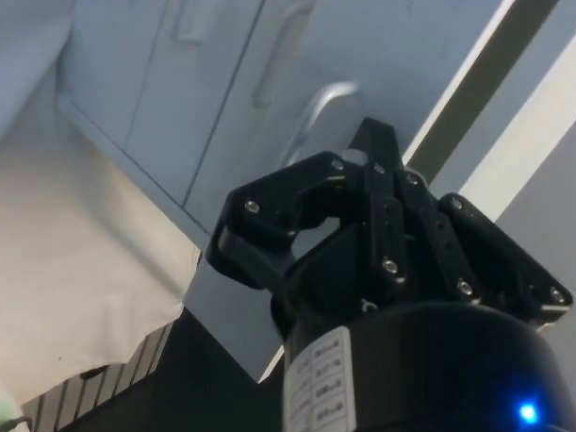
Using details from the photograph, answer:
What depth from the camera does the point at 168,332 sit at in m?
1.09

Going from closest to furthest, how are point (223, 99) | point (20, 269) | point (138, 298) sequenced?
point (223, 99)
point (20, 269)
point (138, 298)

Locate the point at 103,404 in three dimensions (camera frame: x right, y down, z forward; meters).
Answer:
(-0.345, 0.352, 1.077)

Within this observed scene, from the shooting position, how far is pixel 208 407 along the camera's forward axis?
116.8 centimetres

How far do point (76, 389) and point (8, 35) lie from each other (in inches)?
26.56

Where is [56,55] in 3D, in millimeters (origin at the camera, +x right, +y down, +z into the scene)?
(-190, -132, 480)

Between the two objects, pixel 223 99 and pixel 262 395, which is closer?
pixel 223 99

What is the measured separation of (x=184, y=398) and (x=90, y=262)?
0.53m

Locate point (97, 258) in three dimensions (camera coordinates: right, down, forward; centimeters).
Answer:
(-24.4, 5.5, 74.1)

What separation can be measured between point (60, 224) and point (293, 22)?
412mm

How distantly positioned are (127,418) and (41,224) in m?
0.64

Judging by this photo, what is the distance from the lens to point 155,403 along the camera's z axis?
3.795 ft

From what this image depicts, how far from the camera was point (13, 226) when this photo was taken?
23.26 inches

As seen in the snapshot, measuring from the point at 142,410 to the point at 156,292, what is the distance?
0.35 metres

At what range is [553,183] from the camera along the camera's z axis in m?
0.96

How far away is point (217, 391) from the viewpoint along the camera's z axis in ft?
3.87

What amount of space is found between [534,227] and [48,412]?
87.9 cm

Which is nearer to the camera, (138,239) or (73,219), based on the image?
(73,219)

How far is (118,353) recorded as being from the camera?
928mm

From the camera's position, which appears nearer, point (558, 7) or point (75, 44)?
point (558, 7)

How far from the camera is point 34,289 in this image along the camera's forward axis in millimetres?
687

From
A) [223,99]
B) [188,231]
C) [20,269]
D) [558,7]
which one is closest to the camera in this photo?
[558,7]

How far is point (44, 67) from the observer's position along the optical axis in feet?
1.56
